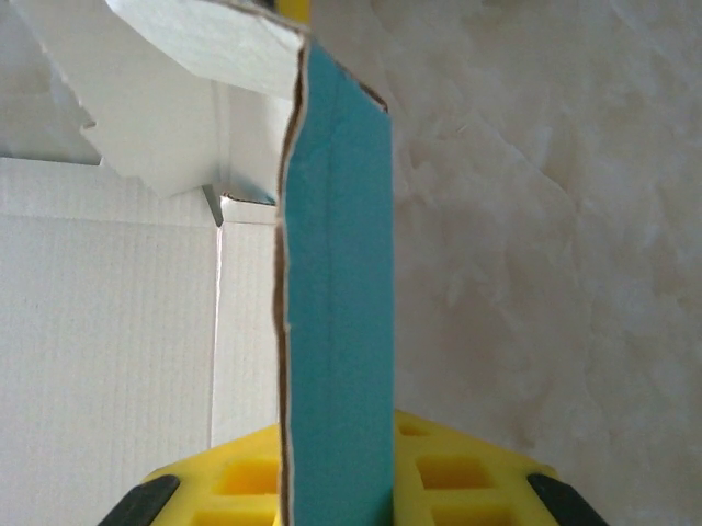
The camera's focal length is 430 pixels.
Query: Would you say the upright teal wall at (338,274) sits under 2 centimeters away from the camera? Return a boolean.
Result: False
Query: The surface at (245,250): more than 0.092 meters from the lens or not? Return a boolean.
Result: True
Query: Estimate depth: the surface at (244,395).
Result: Somewhere near 18.4 centimeters.
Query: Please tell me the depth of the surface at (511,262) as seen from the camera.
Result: Approximately 22.3 centimeters.
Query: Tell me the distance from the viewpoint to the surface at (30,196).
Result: 16.8 centimeters from the camera.
